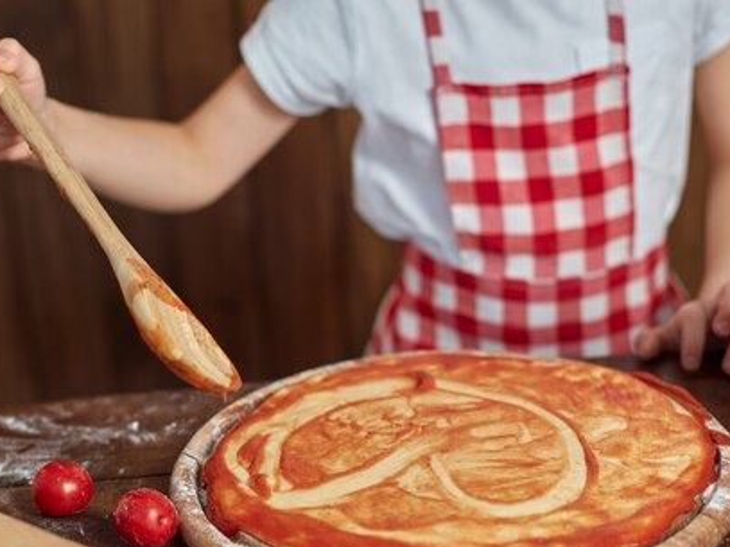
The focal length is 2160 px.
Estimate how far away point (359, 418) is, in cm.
130.7
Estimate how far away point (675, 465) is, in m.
1.23
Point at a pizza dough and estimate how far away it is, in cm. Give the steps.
Pixel: (460, 468)
Endpoints: (205, 479), (714, 461)
Size in the image = sqrt((714 - 205)**2 + (479 - 461)**2) = 509 px
Physical size ~ 29.2 cm
Distance = focal length * physical size / size in the image = 2160 * 29.2 / 509 = 123.9 cm
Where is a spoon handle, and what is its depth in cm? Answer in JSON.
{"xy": [51, 155], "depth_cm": 129.2}
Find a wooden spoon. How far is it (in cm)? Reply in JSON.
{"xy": [124, 259], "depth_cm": 125.5}
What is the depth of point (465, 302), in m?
1.67
